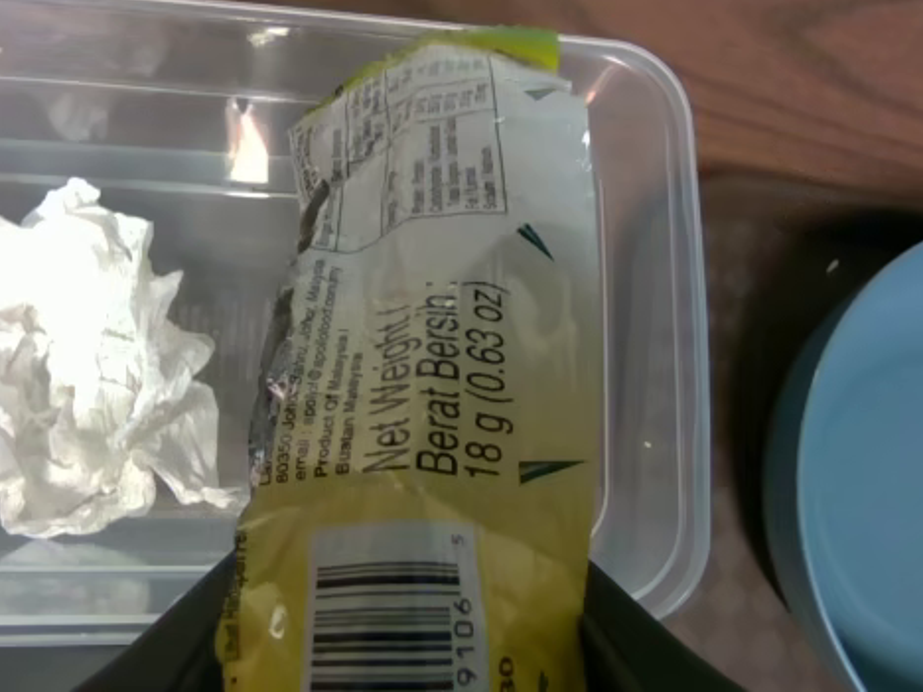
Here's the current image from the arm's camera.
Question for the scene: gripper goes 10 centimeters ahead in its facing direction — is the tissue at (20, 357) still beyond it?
no
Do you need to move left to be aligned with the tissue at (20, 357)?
yes
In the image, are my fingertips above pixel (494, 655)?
yes
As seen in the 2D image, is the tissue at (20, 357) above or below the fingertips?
above
